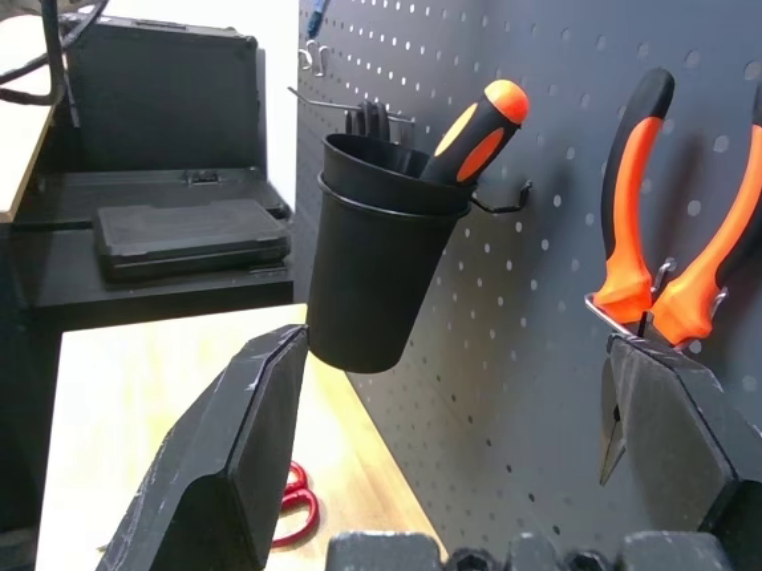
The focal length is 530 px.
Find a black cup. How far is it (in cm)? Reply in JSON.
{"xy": [373, 251], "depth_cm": 26.2}
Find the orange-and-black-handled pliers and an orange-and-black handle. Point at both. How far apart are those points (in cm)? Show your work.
Orange-and-black-handled pliers: at (733, 237), depth ≈ 17.5 cm
Orange-and-black handle: at (478, 126), depth ≈ 23.1 cm
Offset in the image plane ≈ 9.7 cm
Depth offset = 23.1 - 17.5 = 5.6 cm
Total distance = sqrt(offset in the image plane^2 + depth offset^2) = sqrt(9.7^2 + 5.6^2) = 11.2 cm
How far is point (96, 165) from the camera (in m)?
1.37
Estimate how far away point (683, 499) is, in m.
0.09
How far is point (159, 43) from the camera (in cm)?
133.0
